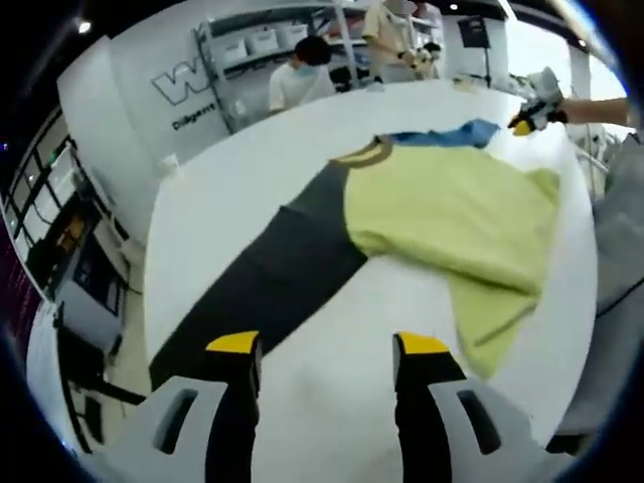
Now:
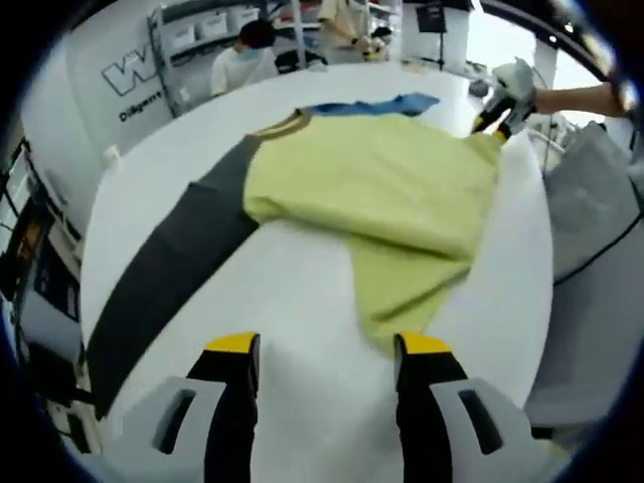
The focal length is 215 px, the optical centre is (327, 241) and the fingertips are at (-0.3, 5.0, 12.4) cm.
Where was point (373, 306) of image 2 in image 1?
[469, 336]
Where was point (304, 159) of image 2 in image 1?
[397, 192]
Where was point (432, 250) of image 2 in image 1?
[510, 286]
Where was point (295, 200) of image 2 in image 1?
[400, 236]
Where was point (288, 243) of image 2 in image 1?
[396, 277]
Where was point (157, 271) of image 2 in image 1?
[252, 294]
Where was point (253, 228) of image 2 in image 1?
[362, 261]
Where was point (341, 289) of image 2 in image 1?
[444, 321]
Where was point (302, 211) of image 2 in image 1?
[408, 248]
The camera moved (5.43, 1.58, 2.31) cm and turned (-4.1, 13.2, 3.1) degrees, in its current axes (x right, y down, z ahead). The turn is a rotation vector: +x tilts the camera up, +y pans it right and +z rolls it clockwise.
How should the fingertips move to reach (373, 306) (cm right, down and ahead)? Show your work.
Same point in image 1: (469, 336)
Lens distortion: too large to triangulate
Depth: about 14.3 cm
Right of the camera: about 3.2 cm
Down from the camera: about 4.5 cm
Offset = (right, down, depth) - fingertips = (3.2, 4.5, 14.3) - (-0.3, 5.0, 12.4) = (3.5, -0.5, 1.9) cm
Is that point where the fingertips would close? no
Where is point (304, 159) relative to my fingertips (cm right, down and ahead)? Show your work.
Same point in image 1: (397, 192)
Lens distortion: too large to triangulate
Depth: about 25.9 cm
Right of the camera: about -2.9 cm
Down from the camera: about -10.5 cm
Offset = (right, down, depth) - fingertips = (-2.9, -10.5, 25.9) - (-0.3, 5.0, 12.4) = (-2.6, -15.5, 13.5) cm
Is that point where the fingertips would close? no
